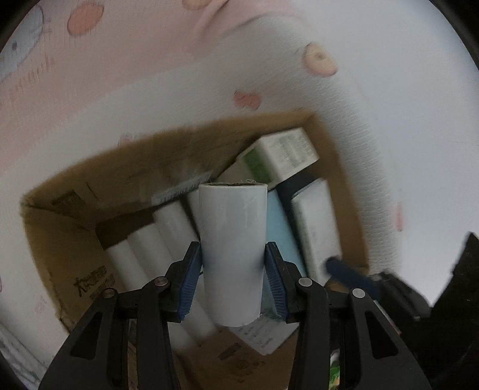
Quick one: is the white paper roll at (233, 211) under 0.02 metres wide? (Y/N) N
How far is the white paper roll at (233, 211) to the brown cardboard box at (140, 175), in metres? 0.085 metres
